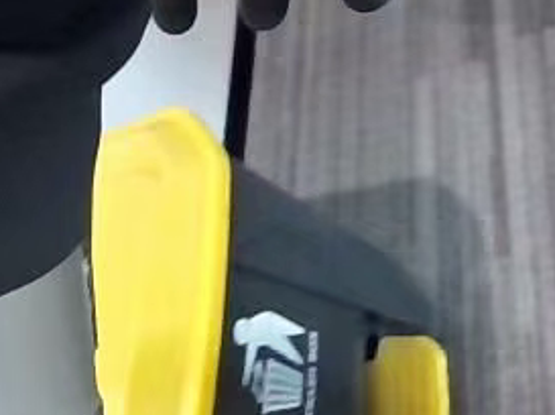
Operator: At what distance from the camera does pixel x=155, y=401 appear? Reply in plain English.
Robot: 0.355 m, roughly.
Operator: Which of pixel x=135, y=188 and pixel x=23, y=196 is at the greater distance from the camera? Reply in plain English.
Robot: Pixel x=135, y=188 is further.
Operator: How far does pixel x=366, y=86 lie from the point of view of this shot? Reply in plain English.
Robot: Its depth is about 0.875 m.
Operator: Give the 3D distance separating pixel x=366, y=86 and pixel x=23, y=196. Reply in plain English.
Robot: ~0.845 m
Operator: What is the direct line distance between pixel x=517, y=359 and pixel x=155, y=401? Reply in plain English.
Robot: I get 0.433 m.
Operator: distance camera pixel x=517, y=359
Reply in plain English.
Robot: Close to 0.667 m.
